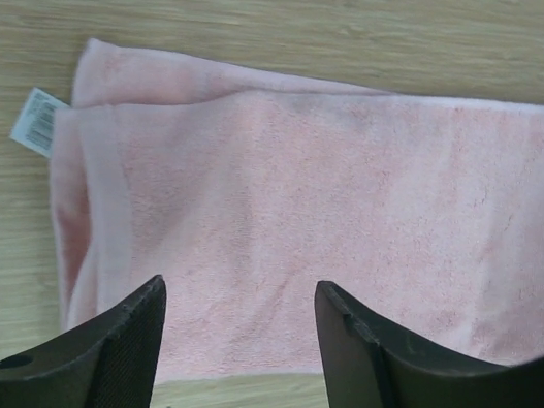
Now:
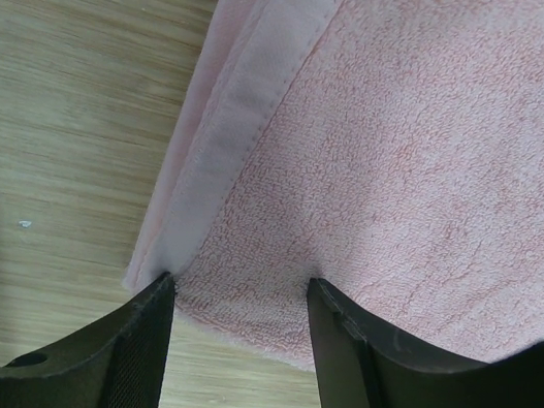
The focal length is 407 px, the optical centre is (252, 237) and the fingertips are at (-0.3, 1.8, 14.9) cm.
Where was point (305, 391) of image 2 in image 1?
[199, 380]
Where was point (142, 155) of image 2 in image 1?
[24, 242]
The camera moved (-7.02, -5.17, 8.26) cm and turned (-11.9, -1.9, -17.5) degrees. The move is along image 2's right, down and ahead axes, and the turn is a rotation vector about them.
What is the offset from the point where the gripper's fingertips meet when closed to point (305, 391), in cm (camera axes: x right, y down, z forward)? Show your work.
In image 1: (199, 380)
Lens distortion: small
Corrected for the turn = (199, 380) rotated by (11.9, 1.9, 17.5) degrees = (188, 272)
Disparity in y = 272 − 391 = -119 px
Pixels from centre = 272 − 237 = 35 px
Depth = (focal length × move down − pixels from centre × move ahead) ÷ disparity = (407 × (-5.17) − 35 × 8.26) ÷ (-119) = (-2104.19 − 289.1) ÷ (-119) = -2393.29 ÷ (-119) = 20.1 cm
Right of the camera = (x − centre x) × depth ÷ focal length = (305 − 252) × 20.1 ÷ 407 = 2.6 cm
Down from the camera = (y − centre y) × depth ÷ focal length = (391 − 237) × 20.1 ÷ 407 = 7.6 cm
Offset = (right, down, depth) − fingertips = (2.6, 7.6, 20.1) − (-0.3, 1.8, 14.9) = (2.9, 5.8, 5.2) cm
Would the fingertips close on that exact spot? no
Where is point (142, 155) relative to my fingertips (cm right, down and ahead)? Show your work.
In image 1: (24, 242)
Lens distortion: small
Corrected for the turn = (24, 242) rotated by (11.9, 1.9, 17.5) degrees = (55, 90)
Disparity in x = 55 − 142 = -87 px
Pixels from centre = 55 − 252 = -197 px
Depth = (focal length × move right − pixels from centre × move ahead) ÷ disparity = (407 × (-7.02) − (-197) × 8.26) ÷ (-87) = (-2857.14 − (-1627.22)) ÷ (-87) = -1229.92 ÷ (-87) = 14.1 cm
Right of the camera = (x − centre x) × depth ÷ focal length = (142 − 252) × 14.1 ÷ 407 = -3.8 cm
Down from the camera = (y − centre y) × depth ÷ focal length = (155 − 237) × 14.1 ÷ 407 = -2.8 cm
Offset = (right, down, depth) − fingertips = (-3.8, -2.8, 14.1) − (-0.3, 1.8, 14.9) = (-3.5, -4.6, -0.8) cm
Would the fingertips close on that exact spot? no
